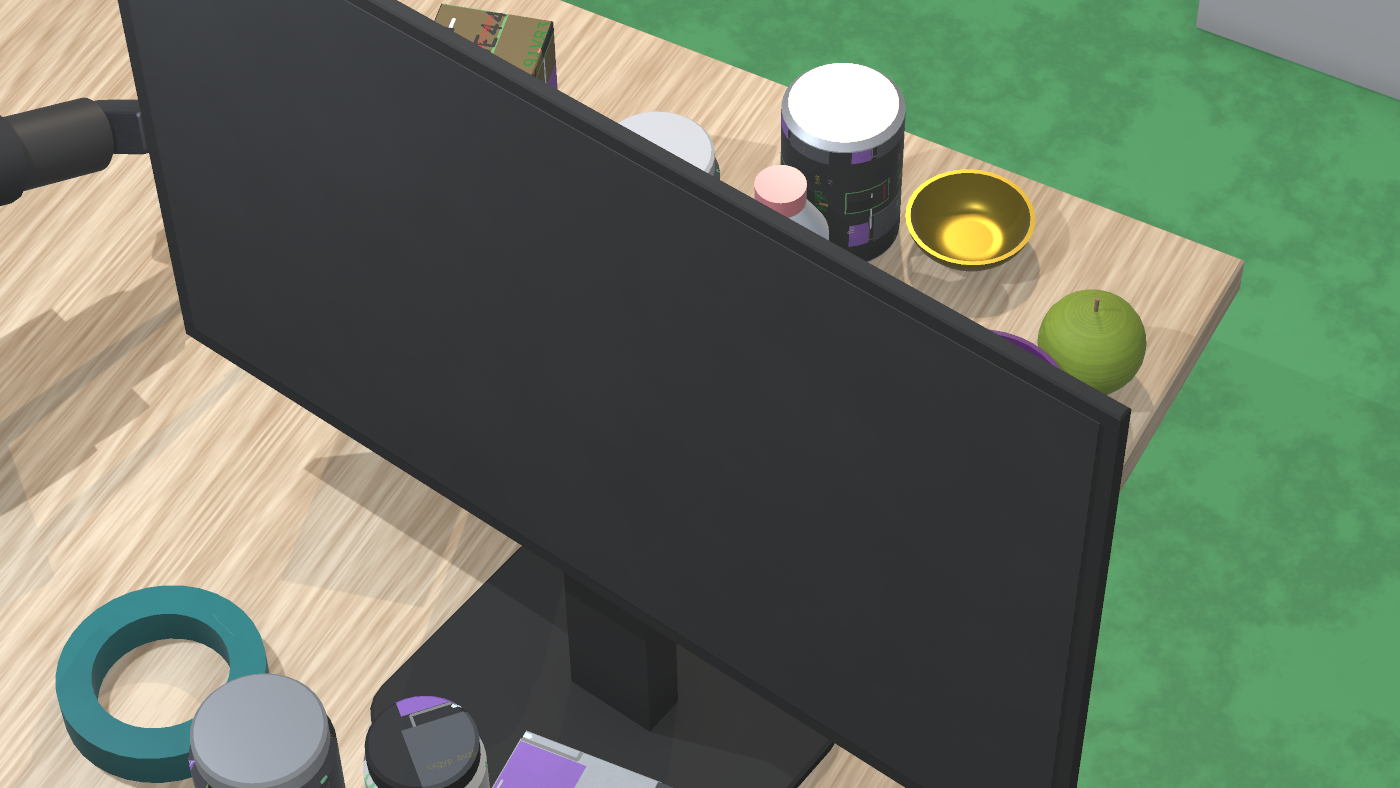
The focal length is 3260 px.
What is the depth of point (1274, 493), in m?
3.013
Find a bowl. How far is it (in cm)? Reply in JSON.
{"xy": [970, 219], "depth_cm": 202.1}
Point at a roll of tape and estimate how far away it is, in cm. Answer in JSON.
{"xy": [126, 634], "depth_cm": 181.5}
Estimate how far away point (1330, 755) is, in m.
2.831
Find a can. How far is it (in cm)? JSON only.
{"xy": [848, 151], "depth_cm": 191.9}
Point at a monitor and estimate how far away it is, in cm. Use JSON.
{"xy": [638, 412], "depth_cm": 154.1}
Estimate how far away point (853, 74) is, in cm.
195.4
